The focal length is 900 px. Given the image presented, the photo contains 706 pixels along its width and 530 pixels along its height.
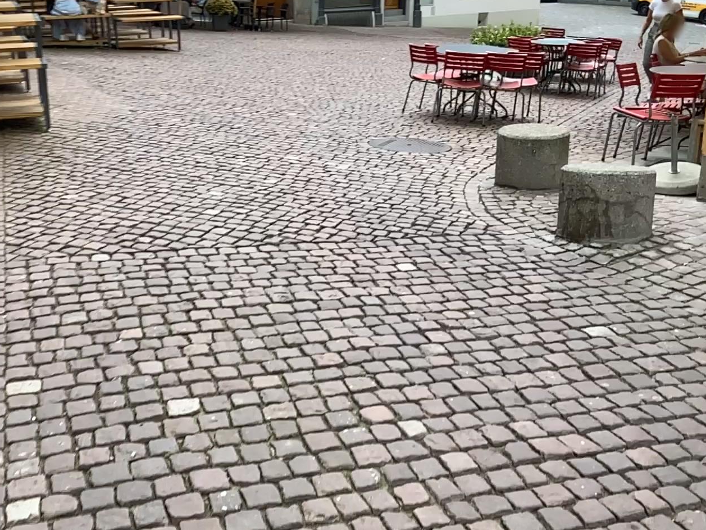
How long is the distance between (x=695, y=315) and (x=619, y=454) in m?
1.38

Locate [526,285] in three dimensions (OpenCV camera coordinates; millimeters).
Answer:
(813, 97, 4280)

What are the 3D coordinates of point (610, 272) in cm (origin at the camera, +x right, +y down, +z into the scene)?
(127, 4, 452)

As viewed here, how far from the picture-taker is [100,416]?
2.91m

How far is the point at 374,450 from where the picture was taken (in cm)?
278

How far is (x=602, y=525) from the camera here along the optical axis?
96.3 inches

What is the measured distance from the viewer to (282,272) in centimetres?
426

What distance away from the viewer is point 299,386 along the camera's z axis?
10.4 ft

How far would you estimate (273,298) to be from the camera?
3949mm

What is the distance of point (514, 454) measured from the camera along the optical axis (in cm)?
278

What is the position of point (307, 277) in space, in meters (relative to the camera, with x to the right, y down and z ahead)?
(-0.22, 0.06, 4.22)

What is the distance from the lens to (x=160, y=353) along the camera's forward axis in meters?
3.38

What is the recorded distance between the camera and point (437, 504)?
252 cm

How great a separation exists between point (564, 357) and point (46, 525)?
2.00 metres
